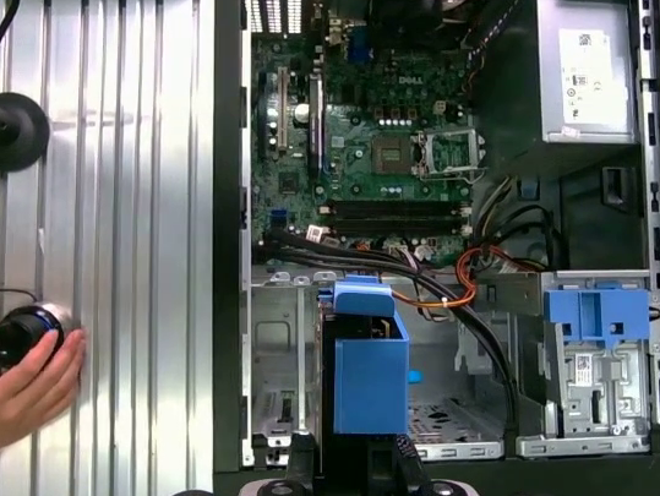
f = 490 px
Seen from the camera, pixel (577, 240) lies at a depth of 50.8 centimeters.
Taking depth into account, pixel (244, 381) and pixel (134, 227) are 25.6 centimeters apart.
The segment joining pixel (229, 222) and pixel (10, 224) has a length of 31.1 centimeters.
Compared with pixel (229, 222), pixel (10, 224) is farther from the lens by 15.9 centimeters.
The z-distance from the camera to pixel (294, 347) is 51.6 centimeters.
